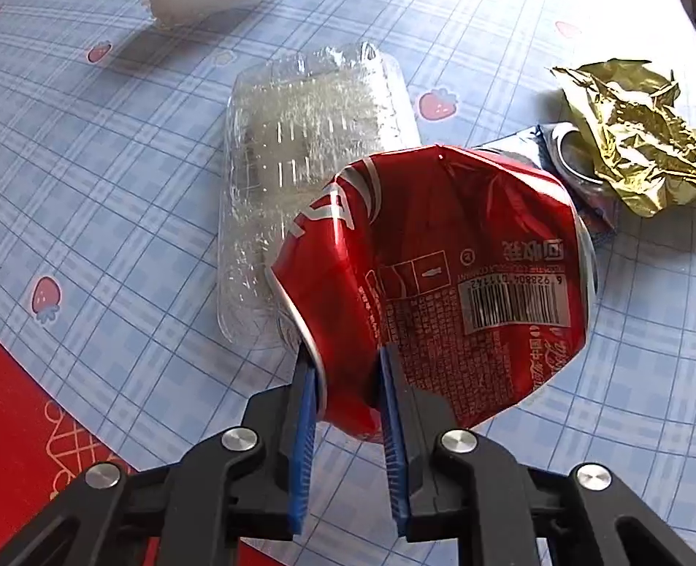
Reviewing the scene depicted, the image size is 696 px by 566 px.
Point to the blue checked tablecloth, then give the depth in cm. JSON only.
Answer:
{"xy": [69, 134], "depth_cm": 28.1}

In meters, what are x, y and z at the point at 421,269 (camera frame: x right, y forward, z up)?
(0.022, 0.138, 0.004)

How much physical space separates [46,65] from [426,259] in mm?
412

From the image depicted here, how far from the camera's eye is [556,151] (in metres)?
0.23

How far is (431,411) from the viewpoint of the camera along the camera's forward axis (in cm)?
9.2

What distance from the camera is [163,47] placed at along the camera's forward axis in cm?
31.1

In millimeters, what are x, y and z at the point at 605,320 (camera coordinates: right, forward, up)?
(135, 209, -23)

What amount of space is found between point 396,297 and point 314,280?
3.2 centimetres

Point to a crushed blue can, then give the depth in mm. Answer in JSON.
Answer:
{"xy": [583, 174], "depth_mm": 225}

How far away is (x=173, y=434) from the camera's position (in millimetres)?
202

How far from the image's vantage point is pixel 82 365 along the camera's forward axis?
0.22m

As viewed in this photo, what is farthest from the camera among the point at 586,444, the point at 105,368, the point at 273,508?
the point at 105,368

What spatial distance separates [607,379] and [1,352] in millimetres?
347

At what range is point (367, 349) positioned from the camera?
11.4cm

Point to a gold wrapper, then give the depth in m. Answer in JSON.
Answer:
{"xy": [645, 134], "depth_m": 0.234}

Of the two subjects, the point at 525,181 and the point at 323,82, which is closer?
the point at 525,181

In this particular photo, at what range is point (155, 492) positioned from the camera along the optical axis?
0.234 ft

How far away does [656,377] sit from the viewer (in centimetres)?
18.6

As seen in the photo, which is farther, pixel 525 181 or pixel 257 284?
pixel 257 284

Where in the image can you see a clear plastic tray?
(302,134)

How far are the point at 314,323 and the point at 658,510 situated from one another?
187 millimetres

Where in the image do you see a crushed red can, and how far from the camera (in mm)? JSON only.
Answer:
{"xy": [441, 280], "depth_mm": 138}
